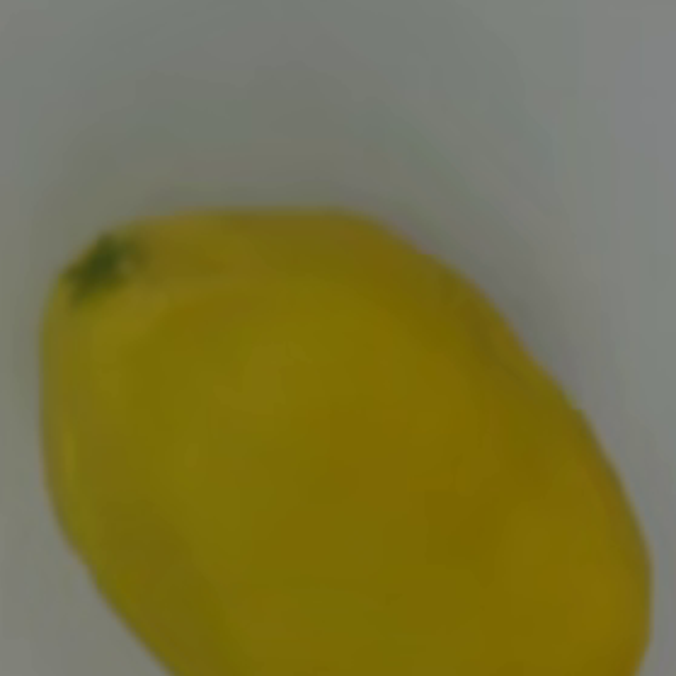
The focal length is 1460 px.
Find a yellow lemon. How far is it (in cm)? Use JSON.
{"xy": [325, 480], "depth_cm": 16.4}
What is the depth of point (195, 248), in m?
0.170
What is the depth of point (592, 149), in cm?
23.0
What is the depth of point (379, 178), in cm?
21.8
